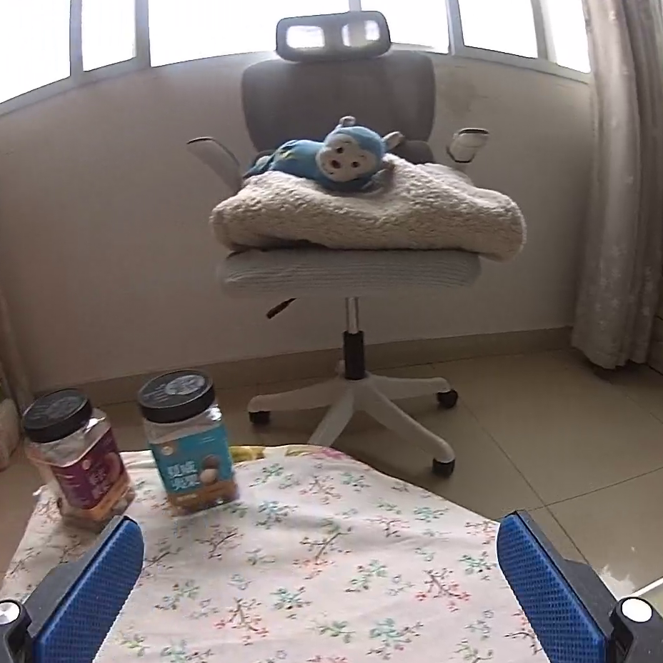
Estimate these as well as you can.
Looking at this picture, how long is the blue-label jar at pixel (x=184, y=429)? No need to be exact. 17 cm
